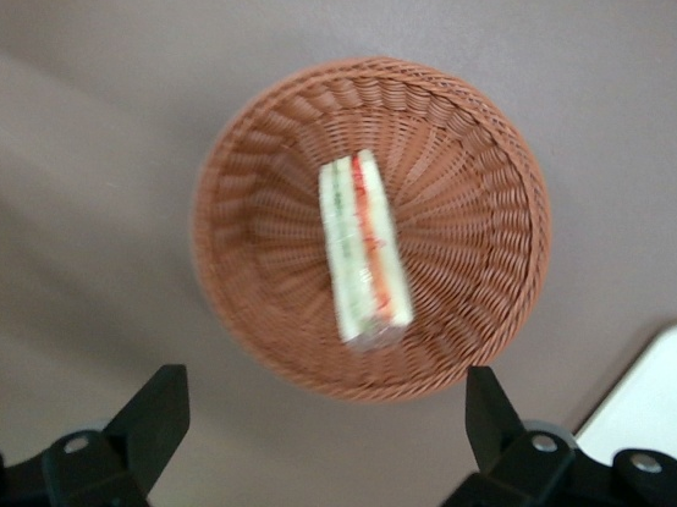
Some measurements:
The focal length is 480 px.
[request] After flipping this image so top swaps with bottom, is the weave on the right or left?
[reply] right
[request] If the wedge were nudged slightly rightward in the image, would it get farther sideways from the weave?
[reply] no
